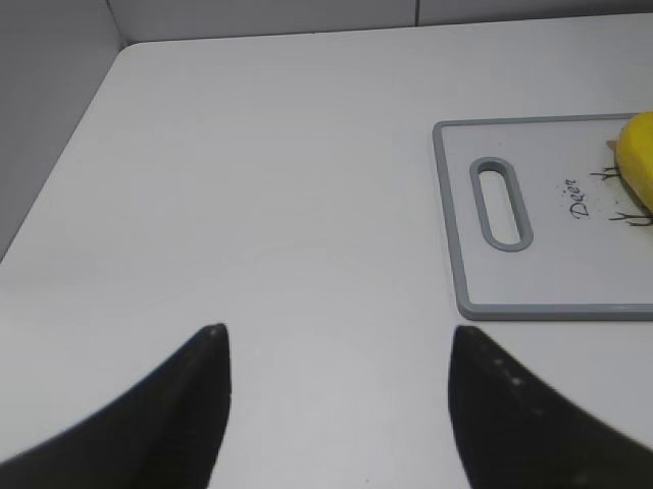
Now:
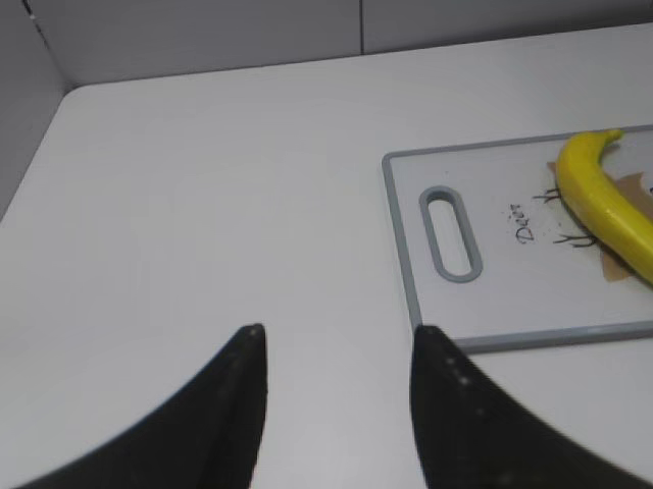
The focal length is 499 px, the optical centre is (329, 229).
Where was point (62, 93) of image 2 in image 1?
[118, 48]
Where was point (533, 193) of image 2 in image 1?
[590, 169]
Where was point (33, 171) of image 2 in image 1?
[87, 119]
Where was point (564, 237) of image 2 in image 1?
[621, 215]
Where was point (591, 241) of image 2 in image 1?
[649, 222]
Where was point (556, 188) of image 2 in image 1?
[615, 167]
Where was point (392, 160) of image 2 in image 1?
[443, 129]
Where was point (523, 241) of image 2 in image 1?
[578, 216]
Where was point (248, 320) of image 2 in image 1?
[289, 272]
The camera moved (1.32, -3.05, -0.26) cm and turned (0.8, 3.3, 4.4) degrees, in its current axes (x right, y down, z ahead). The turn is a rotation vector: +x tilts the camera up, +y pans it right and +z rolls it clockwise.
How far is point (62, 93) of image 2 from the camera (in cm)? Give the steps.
Same point in image 1: (118, 48)
Lens distortion: small
Corrected for the turn = (118, 48) rotated by (-0.8, -3.3, -4.4) degrees = (71, 69)
Disparity in y = 69 - 93 = -24 px
Pixels from centre = 69 - 229 = -160 px
Depth = (focal length × move down - pixels from centre × move ahead) / disparity = (499 × (-3.05) - (-160) × (-0.26)) / (-24) = (-1521.95 - 41.6) / (-24) = -1563.55 / (-24) = 65.1 cm
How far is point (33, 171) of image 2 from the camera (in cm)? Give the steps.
Same point in image 1: (87, 119)
Lens distortion: small
Corrected for the turn = (87, 119) rotated by (-0.8, -3.3, -4.4) degrees = (43, 144)
Disparity in y = 144 - 171 = -27 px
Pixels from centre = 144 - 229 = -85 px
Depth = (focal length × move down - pixels from centre × move ahead) / disparity = (499 × (-3.05) - (-85) × (-0.26)) / (-27) = (-1521.95 - 22.1) / (-27) = -1544.05 / (-27) = 57.2 cm
